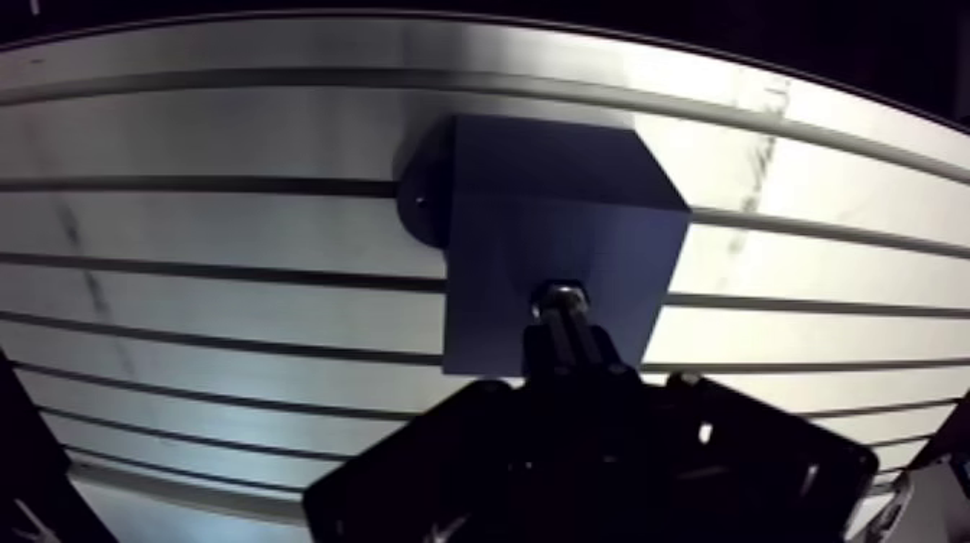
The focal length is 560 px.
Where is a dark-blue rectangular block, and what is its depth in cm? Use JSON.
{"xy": [570, 214], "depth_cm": 16.3}
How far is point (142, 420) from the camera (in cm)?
33.8
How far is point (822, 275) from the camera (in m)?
0.260
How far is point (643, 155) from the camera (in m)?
0.195
